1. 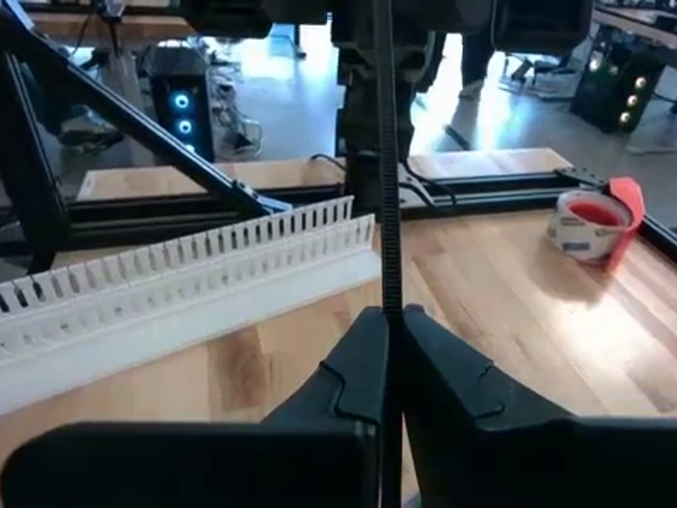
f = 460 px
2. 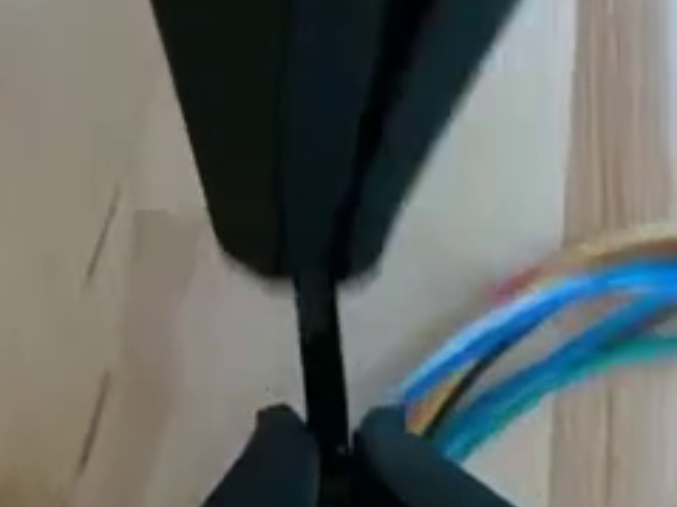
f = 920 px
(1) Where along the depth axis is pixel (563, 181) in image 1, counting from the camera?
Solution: Maybe 652 millimetres.
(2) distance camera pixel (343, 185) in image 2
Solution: Roughly 73 millimetres from the viewpoint.
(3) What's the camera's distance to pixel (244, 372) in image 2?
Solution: The depth is 155 millimetres.
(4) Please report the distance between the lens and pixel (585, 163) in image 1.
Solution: Approximately 2337 millimetres.
